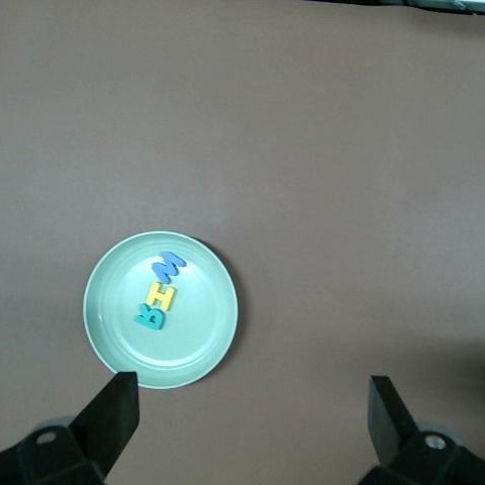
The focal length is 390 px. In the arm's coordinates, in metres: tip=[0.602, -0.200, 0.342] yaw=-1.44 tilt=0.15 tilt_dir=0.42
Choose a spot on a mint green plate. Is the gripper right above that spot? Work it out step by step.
Mint green plate: at (114, 323)
Where the gripper would land: (283, 308)
Error right in the image: about -0.223 m
Error up in the image: about -0.016 m
Image right, in the arm's axes = (cos(yaw), sin(yaw)) = (cos(-1.44), sin(-1.44)) = (0.130, -0.991)
Image up, in the arm's axes = (-sin(yaw), cos(yaw)) = (0.991, 0.130)
Move = error right * image right + error up * image up = -0.223 * (0.130, -0.991) + (-0.016) * (0.991, 0.130) = (-0.045, 0.219) m
New position = tip + move = (0.602, -0.200) + (-0.045, 0.219) = (0.557, 0.019) m
Length of the move = sqrt((-0.045)^2 + 0.219^2) = 0.224 m
Lined up (within 0.02 m)? 0.224 >= 0.02, so no
